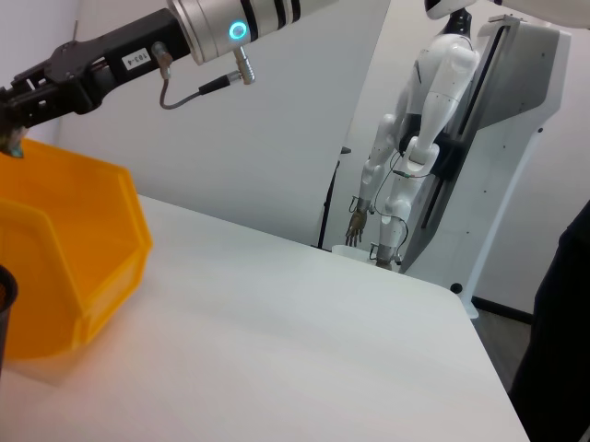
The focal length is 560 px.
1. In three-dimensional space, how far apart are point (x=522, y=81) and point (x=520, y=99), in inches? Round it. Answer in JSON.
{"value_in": 2}
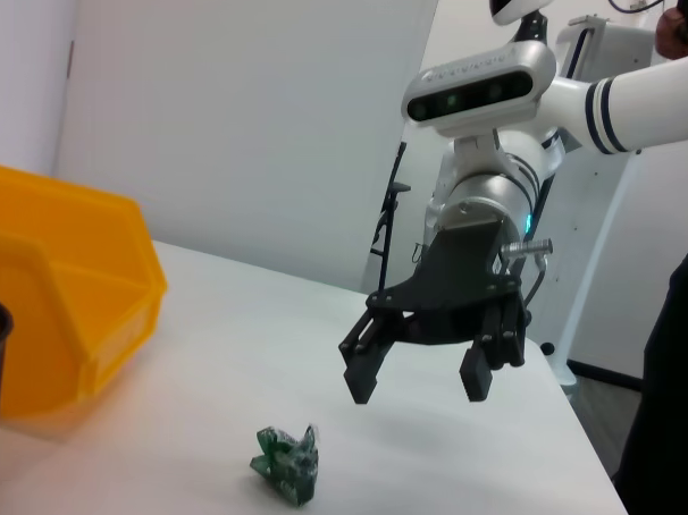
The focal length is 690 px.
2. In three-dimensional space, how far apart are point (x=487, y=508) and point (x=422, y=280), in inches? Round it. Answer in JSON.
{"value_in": 6}
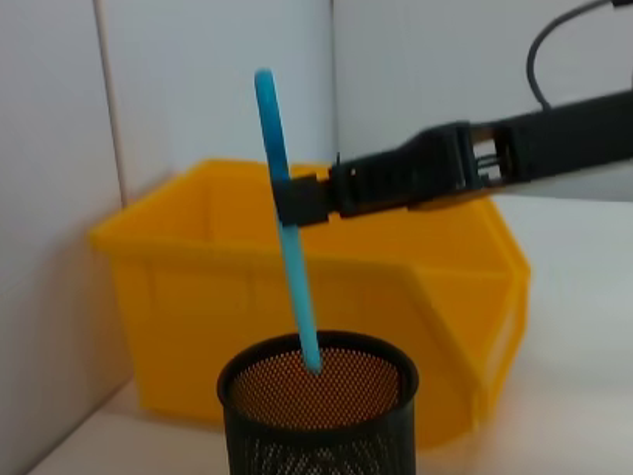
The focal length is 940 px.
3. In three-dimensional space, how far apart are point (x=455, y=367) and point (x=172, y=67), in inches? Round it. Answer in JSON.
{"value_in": 12}
